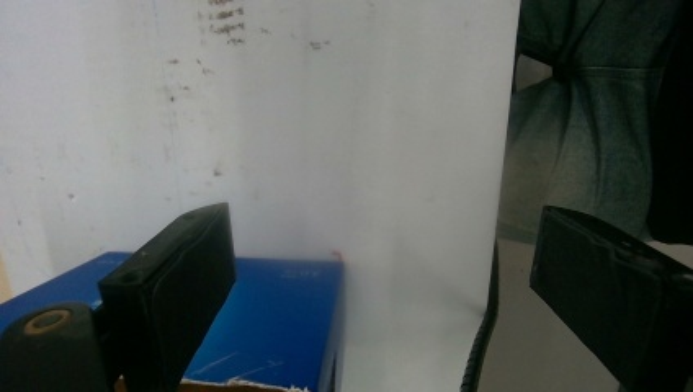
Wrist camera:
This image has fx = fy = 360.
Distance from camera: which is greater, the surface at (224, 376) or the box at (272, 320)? The box at (272, 320)
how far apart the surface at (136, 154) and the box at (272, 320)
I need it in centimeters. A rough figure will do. About 21 cm
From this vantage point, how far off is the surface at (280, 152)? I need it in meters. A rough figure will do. About 0.32 m
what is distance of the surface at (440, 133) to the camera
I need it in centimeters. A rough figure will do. About 31 cm
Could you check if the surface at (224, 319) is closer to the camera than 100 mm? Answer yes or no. No
